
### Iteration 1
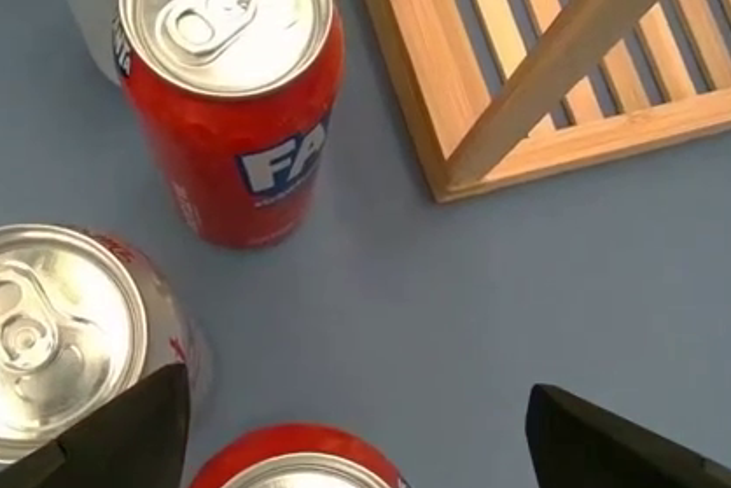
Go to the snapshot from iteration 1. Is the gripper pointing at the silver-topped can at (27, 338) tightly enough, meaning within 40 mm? nope

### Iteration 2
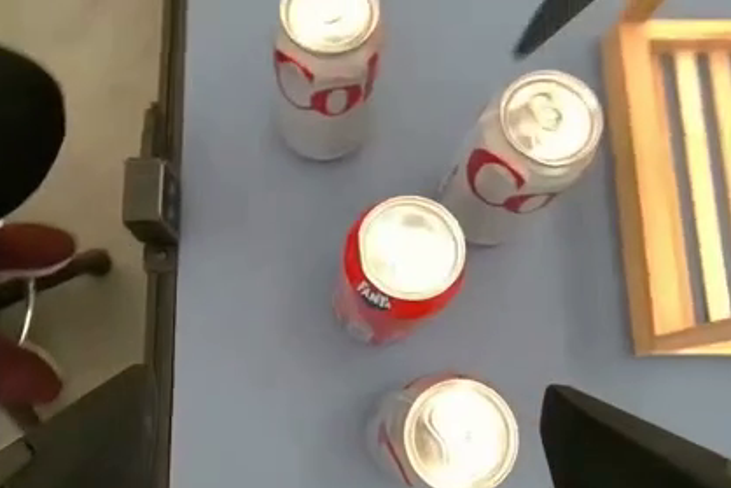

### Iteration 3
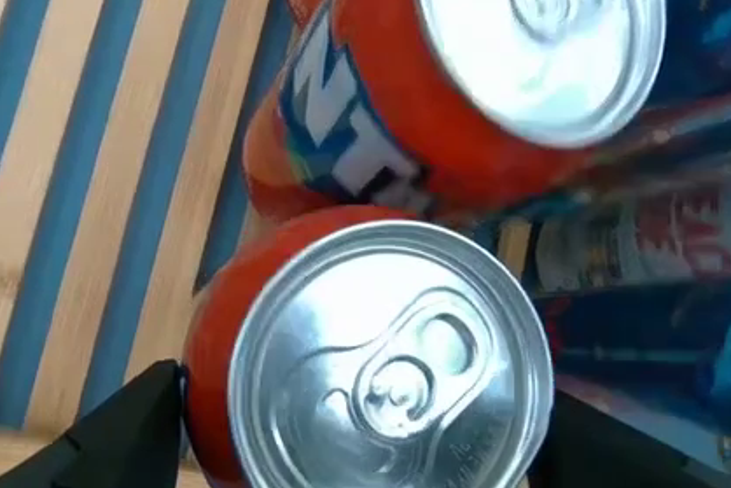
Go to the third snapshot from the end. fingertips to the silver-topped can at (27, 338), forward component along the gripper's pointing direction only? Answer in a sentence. The approach depth from the fingertips to the silver-topped can at (27, 338) is about 20 mm.
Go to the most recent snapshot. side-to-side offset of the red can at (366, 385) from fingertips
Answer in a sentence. The lateral move that lines the hand up with the red can at (366, 385) is 3 mm left.
